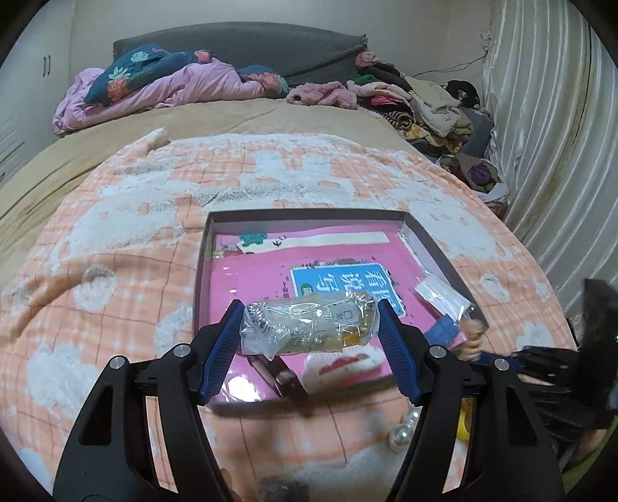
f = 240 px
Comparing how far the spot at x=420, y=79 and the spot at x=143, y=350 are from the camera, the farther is the spot at x=420, y=79.
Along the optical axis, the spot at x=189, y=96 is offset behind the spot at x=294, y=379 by 832 millimeters.
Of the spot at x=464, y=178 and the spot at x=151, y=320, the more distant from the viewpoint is the spot at x=464, y=178.
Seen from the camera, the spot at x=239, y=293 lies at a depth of 244 millimeters.
